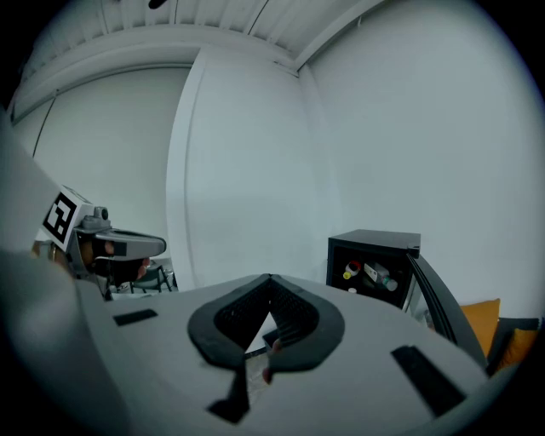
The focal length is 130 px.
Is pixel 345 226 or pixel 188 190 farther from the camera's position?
pixel 345 226

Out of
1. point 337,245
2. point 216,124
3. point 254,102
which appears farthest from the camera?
point 254,102

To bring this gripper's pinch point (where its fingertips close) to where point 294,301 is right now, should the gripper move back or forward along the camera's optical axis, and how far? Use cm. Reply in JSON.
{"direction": "back", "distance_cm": 3.2}

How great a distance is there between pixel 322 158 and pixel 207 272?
111.8 centimetres

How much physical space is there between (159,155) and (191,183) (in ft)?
1.273

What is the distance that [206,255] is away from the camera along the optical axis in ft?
2.075

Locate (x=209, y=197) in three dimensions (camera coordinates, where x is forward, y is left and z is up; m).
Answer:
(0.646, 0.336, 0.089)

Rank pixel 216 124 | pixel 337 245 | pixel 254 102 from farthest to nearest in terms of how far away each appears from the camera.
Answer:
1. pixel 254 102
2. pixel 216 124
3. pixel 337 245

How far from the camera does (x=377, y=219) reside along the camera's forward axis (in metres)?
0.644

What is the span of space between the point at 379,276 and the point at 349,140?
86.1cm

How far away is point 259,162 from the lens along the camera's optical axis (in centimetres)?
78.8

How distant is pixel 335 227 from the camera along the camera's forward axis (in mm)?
885

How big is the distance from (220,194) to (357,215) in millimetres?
863

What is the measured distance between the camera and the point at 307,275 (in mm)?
972

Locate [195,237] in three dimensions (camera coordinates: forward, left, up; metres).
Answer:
(0.610, 0.399, -0.118)

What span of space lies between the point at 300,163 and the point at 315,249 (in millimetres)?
703

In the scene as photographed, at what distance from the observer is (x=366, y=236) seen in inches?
21.22

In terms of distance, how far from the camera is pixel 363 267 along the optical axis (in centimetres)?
51.0

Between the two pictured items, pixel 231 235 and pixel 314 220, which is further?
pixel 314 220

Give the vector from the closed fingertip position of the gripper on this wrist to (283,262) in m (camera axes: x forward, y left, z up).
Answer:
(0.757, -0.087, -0.284)

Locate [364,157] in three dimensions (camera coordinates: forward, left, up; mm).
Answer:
(679, -599, 370)

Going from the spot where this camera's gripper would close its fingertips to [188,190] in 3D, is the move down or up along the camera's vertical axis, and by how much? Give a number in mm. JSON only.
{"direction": "up", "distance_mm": 180}

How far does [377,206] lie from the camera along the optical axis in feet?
2.104

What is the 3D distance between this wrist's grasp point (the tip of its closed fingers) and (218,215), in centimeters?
63.3

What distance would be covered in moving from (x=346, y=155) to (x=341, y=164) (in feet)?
0.251

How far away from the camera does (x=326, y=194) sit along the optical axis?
922 millimetres

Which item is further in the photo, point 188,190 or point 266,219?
point 266,219
